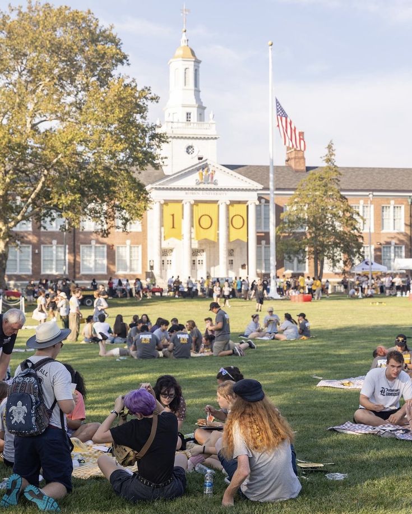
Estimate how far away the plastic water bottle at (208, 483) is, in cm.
742.6
